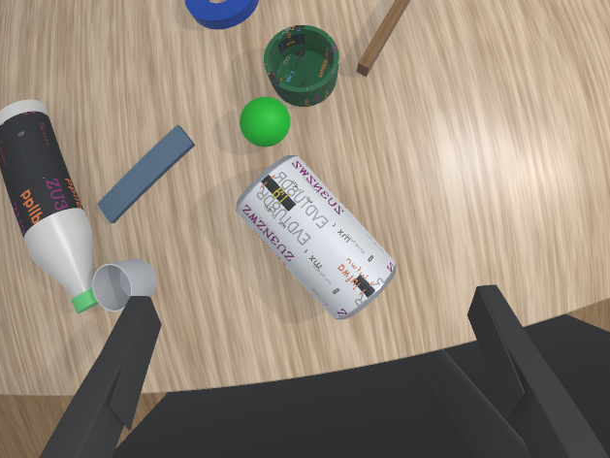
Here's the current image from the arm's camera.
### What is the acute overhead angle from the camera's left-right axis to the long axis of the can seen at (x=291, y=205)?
about 47°

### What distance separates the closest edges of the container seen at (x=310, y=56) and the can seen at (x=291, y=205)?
about 5.0cm

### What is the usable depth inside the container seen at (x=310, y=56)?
about 4.2cm

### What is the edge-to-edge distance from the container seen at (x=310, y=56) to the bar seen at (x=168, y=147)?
about 8.7cm

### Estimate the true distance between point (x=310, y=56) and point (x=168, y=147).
about 15.4cm

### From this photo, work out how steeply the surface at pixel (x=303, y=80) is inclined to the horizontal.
about 0°

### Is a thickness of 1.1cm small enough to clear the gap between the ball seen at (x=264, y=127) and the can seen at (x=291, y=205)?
yes

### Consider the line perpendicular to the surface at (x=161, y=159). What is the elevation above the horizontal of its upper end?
about 90°

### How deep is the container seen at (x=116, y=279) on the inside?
about 4.7cm

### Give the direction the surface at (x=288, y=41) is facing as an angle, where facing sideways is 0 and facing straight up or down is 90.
about 1°

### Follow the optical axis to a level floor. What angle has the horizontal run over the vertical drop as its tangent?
about 3°

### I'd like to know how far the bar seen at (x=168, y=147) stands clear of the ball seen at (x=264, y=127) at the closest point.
about 4.9cm

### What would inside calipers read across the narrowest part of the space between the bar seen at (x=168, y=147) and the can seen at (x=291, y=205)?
about 7.5cm

